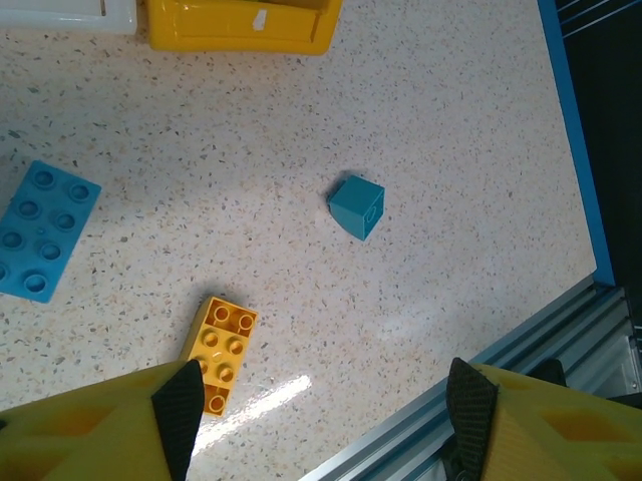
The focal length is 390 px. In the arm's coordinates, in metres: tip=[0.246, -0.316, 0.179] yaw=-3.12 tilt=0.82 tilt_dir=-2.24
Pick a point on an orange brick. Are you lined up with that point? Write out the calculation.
Orange brick: at (221, 351)
Going straight down, the gripper lands at: (169, 327)
Error right in the picture ≈ 0.025 m
Error up in the picture ≈ -0.014 m
Picture right, in the arm's axes = (cos(yaw), sin(yaw)) = (cos(-3.12), sin(-3.12)) = (-1.000, -0.022)
Picture up, in the arm's axes = (-sin(yaw), cos(yaw)) = (0.022, -1.000)
Move = error right * picture right + error up * picture up = 0.025 * (-1.000, -0.022) + (-0.014) * (0.022, -1.000) = (-0.025, 0.013) m
Target = tip + move = (0.246, -0.316) + (-0.025, 0.013) = (0.221, -0.303) m
Distance to move = sqrt((-0.025)^2 + 0.013^2) = 0.028 m
Lined up (within 0.02 m)? 0.028 >= 0.02, so no
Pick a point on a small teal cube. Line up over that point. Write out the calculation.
Small teal cube: at (355, 206)
Going straight down, the gripper lands at: (169, 327)
Error right in the picture ≈ 0.119 m
Error up in the picture ≈ 0.082 m
Picture right, in the arm's axes = (cos(yaw), sin(yaw)) = (cos(-3.12), sin(-3.12)) = (-1.000, -0.022)
Picture up, in the arm's axes = (-sin(yaw), cos(yaw)) = (0.022, -1.000)
Move = error right * picture right + error up * picture up = 0.119 * (-1.000, -0.022) + 0.082 * (0.022, -1.000) = (-0.117, -0.085) m
Target = tip + move = (0.246, -0.316) + (-0.117, -0.085) = (0.129, -0.401) m
Distance to move = sqrt((-0.117)^2 + (-0.085)^2) = 0.145 m
Lined up to begin with (within 0.02 m)? 0.145 >= 0.02, so no
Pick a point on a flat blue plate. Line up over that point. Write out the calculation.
Flat blue plate: at (34, 230)
Going straight down, the gripper lands at: (169, 327)
Error right in the picture ≈ -0.069 m
Error up in the picture ≈ 0.050 m
Picture right, in the arm's axes = (cos(yaw), sin(yaw)) = (cos(-3.12), sin(-3.12)) = (-1.000, -0.022)
Picture up, in the arm's axes = (-sin(yaw), cos(yaw)) = (0.022, -1.000)
Move = error right * picture right + error up * picture up = -0.069 * (-1.000, -0.022) + 0.050 * (0.022, -1.000) = (0.070, -0.048) m
Target = tip + move = (0.246, -0.316) + (0.070, -0.048) = (0.316, -0.364) m
Distance to move = sqrt(0.070^2 + (-0.048)^2) = 0.085 m
Lined up to begin with (within 0.02 m)? 0.085 >= 0.02, so no
